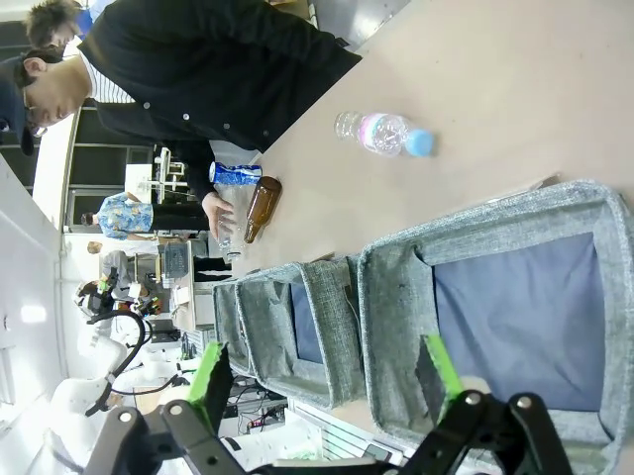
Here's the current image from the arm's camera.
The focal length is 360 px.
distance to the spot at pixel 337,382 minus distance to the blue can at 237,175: -41.9 centimeters
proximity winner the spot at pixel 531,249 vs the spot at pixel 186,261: the spot at pixel 531,249
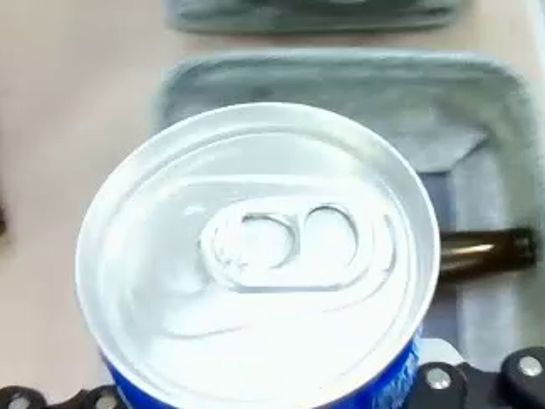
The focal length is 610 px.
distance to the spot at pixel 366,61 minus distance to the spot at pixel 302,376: 25.2 centimeters
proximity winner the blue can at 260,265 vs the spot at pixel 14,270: the blue can at 260,265
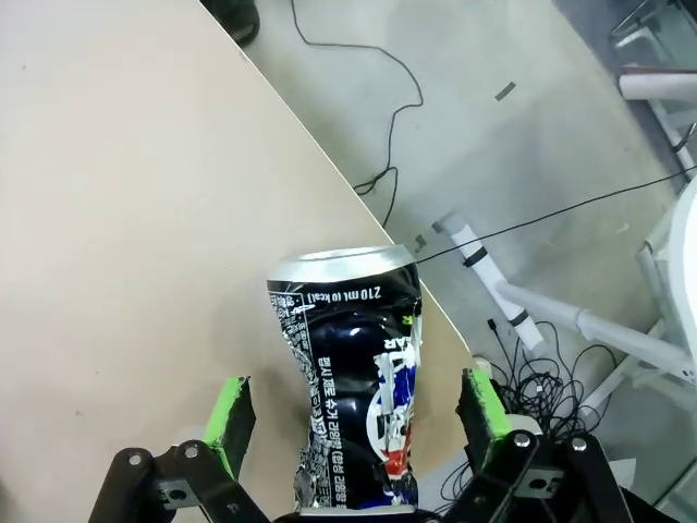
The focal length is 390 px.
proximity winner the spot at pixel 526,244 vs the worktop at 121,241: the worktop at 121,241
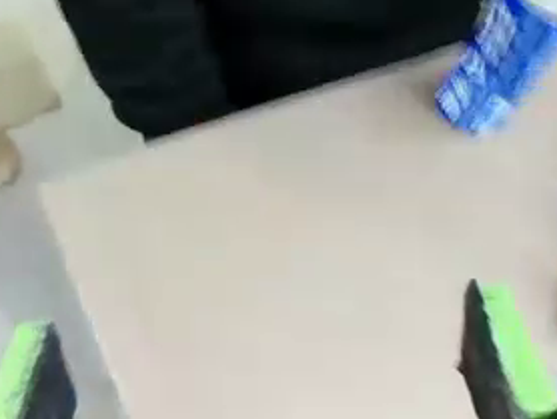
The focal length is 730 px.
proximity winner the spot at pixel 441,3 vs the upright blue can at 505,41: the upright blue can at 505,41
